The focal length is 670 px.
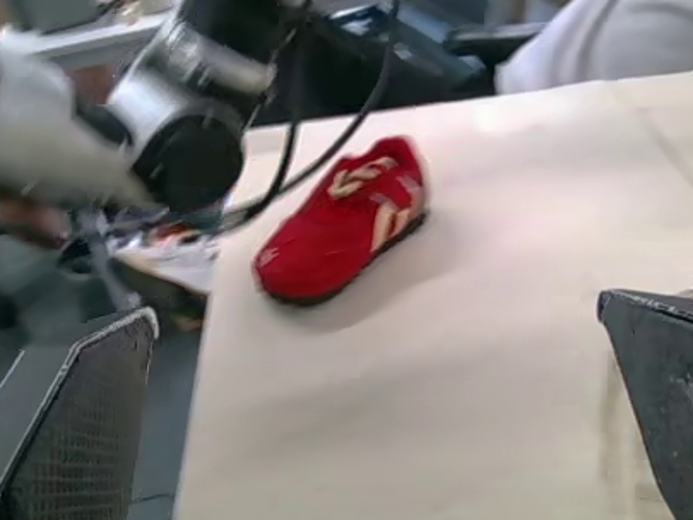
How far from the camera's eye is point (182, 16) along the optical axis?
1.196 feet

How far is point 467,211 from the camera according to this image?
1.800ft

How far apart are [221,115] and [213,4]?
5.6 centimetres

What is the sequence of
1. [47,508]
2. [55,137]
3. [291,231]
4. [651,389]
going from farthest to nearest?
[291,231] > [55,137] > [651,389] > [47,508]

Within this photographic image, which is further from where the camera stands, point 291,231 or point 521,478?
point 291,231

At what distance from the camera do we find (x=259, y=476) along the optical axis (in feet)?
1.196

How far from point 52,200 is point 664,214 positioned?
1.425 ft

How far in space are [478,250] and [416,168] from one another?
78mm

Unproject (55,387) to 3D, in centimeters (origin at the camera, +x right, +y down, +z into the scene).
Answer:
(-3.1, 1.4, 6.9)

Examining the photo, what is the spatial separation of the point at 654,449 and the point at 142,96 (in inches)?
13.10

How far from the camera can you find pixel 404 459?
362 millimetres

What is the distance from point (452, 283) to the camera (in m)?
0.479

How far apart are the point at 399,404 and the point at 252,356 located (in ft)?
0.353

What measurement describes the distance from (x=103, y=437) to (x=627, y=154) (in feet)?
1.949

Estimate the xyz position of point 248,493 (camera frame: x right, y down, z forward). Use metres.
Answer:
(-0.053, 0.128, 0.357)

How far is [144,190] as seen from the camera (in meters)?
0.363

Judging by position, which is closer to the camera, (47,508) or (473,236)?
(47,508)

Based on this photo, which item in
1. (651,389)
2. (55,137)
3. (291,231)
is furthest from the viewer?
(291,231)

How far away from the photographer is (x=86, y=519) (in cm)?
7.3

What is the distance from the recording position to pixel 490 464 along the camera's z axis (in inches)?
13.90

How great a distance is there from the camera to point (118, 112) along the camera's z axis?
363 millimetres

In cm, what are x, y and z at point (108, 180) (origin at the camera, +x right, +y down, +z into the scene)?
(-12.5, -4.2, 35.1)
